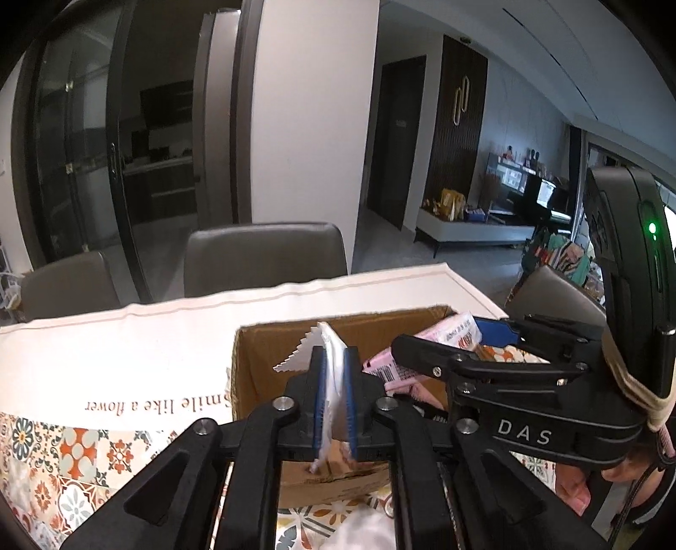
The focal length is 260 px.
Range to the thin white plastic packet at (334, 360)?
0.4 feet
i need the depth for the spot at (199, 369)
1.1 feet
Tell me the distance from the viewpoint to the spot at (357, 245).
7.9 feet
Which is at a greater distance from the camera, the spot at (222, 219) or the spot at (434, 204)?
the spot at (434, 204)
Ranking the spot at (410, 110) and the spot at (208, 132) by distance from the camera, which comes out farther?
the spot at (410, 110)
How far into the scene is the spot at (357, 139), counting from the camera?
3.8 feet
